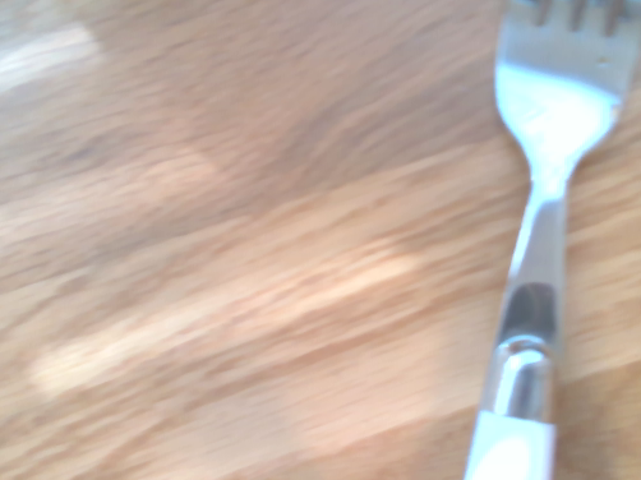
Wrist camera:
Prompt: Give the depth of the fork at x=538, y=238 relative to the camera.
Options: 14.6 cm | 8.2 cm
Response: 14.6 cm

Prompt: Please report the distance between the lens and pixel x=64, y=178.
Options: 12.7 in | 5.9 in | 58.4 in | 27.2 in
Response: 5.9 in

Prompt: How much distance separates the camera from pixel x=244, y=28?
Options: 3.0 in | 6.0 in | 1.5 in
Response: 6.0 in

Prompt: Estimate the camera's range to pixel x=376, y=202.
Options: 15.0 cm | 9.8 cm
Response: 15.0 cm

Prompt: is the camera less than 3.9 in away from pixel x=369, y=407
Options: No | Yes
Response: No

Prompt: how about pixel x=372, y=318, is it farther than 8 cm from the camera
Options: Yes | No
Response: Yes

